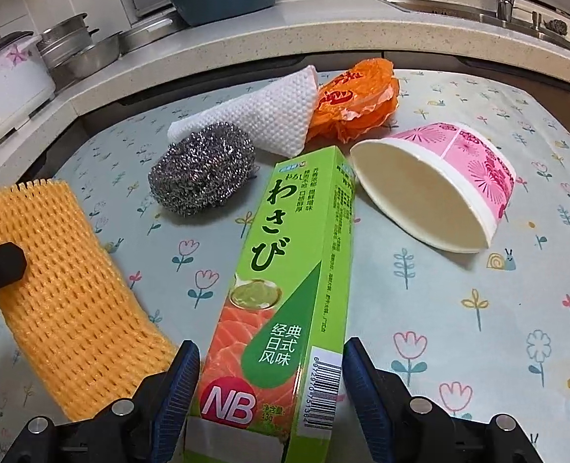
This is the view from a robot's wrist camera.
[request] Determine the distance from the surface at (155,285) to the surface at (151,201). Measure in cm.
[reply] 9.0 centimetres
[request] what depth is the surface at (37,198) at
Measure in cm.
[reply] 12.6 centimetres
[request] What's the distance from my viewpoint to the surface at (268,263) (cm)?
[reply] 13.1 centimetres
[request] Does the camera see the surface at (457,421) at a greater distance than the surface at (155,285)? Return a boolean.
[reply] False
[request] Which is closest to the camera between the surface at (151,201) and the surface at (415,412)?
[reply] The surface at (415,412)
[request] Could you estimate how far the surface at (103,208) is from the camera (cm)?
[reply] 24.5 centimetres
